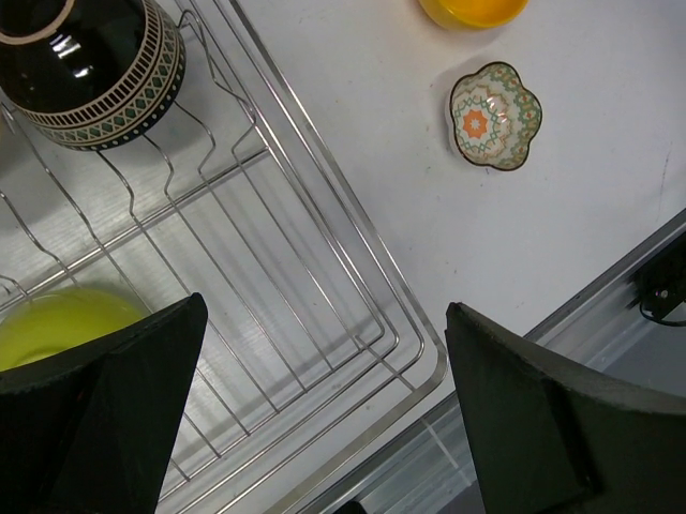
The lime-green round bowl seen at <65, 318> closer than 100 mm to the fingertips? no
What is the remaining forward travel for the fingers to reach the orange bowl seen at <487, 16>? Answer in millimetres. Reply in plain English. The orange bowl seen at <487, 16>: 331 mm.
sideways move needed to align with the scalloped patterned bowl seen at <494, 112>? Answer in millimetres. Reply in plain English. I'd say 153 mm to the right.
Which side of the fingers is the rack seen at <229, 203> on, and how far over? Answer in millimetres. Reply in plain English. 91 mm to the left, roughly.
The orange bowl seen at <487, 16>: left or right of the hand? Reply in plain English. I'd say right.
